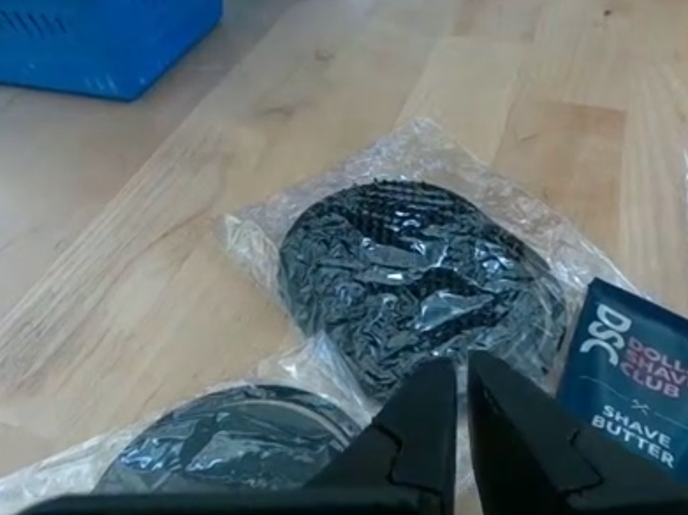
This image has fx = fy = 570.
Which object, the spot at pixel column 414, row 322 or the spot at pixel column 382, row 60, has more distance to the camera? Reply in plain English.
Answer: The spot at pixel column 382, row 60.
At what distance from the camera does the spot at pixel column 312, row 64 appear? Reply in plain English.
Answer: Maybe 28.6 centimetres.
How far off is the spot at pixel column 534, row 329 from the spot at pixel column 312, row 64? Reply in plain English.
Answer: Straight line: 18.5 centimetres.
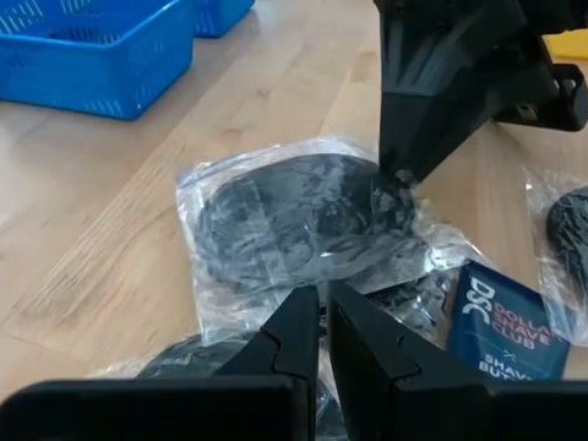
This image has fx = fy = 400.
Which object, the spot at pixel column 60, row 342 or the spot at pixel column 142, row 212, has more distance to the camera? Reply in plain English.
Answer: The spot at pixel column 142, row 212.
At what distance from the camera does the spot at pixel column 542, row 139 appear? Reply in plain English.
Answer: Maybe 23.9 centimetres.
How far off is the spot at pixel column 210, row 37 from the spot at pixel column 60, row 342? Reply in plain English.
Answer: Straight line: 29.4 centimetres.
